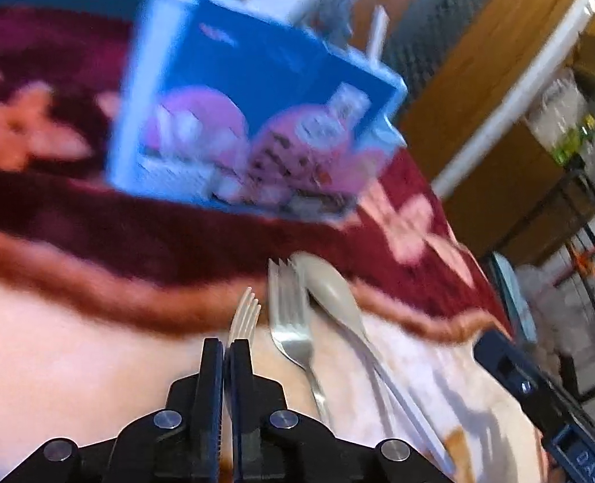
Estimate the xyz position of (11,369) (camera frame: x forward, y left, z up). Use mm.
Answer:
(94, 104, -48)

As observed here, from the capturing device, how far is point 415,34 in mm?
1239

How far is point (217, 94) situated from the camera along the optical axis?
15.6 centimetres

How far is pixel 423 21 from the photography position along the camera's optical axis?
3.920ft

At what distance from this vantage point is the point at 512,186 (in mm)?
1128

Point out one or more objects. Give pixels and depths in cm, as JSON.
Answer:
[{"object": "blue utensil box", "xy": [253, 106], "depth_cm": 16.7}, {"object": "beige plastic fork", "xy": [244, 315], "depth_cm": 16.7}, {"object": "metal fork", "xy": [288, 317], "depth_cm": 18.1}, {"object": "beige spoon", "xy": [331, 295], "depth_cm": 20.1}]

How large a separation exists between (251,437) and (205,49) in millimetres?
150

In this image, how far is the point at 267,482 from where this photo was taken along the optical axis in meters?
0.061

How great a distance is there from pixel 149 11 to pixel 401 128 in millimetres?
1538

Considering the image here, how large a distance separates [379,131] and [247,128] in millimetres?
94

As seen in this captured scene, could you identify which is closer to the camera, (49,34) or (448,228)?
(49,34)

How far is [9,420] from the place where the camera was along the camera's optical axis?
0.082 metres

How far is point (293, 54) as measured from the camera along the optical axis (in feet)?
0.495

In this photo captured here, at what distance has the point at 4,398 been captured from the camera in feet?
0.281

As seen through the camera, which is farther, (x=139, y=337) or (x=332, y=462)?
(x=139, y=337)

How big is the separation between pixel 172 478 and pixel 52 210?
0.145 m

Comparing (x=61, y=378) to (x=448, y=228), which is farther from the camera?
(x=448, y=228)

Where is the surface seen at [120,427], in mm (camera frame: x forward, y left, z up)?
(107, 64, -70)
